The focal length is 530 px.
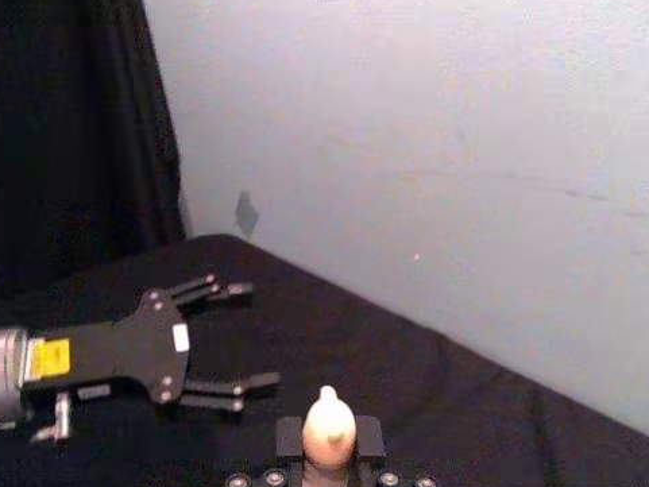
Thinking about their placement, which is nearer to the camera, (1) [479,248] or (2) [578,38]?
(2) [578,38]

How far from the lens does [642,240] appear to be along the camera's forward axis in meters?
0.373

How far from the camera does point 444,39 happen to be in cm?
44.7

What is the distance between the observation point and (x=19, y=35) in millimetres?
769

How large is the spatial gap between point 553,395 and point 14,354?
40.5 cm

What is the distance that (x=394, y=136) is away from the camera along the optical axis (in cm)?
52.2

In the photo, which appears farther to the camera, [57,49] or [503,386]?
[57,49]

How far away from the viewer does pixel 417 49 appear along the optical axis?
0.470 metres

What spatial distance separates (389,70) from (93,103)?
0.566 meters

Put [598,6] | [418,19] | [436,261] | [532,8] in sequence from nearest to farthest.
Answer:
1. [598,6]
2. [532,8]
3. [418,19]
4. [436,261]

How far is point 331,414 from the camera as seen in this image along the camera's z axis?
146 mm

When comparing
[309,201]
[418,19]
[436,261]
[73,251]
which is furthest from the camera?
[73,251]

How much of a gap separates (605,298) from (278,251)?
0.447 meters

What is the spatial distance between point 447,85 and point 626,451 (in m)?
0.316

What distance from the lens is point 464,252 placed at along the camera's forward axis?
49.7 centimetres

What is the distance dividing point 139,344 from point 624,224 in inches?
13.30

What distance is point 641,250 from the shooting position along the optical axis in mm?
376

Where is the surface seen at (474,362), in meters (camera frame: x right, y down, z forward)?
(0.139, 0.111, 0.494)

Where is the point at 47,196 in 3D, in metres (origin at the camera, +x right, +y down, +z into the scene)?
(-0.450, -0.077, 0.847)

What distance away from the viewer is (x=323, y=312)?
603 millimetres

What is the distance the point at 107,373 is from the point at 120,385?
0.012 metres

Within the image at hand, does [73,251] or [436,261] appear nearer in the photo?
[436,261]

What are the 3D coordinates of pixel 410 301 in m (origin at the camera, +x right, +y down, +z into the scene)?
(0.092, 0.063, 0.574)
